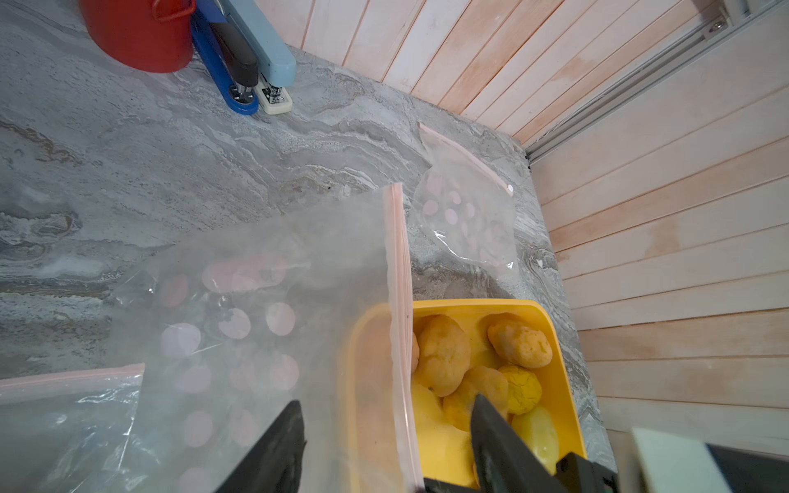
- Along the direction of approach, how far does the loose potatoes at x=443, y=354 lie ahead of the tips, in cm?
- about 16.7 centimetres
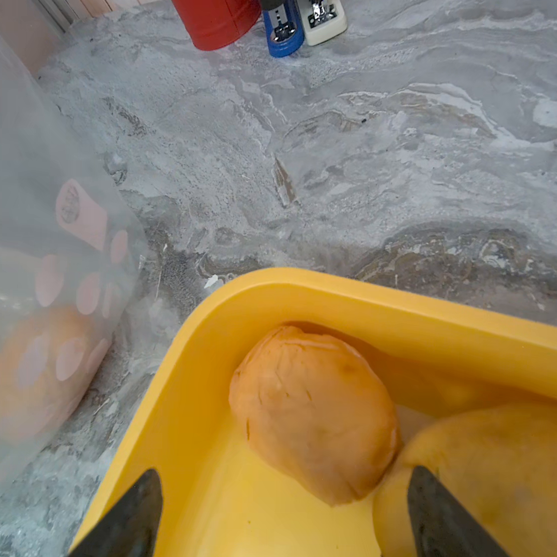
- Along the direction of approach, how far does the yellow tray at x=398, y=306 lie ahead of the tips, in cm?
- about 5.0 centimetres
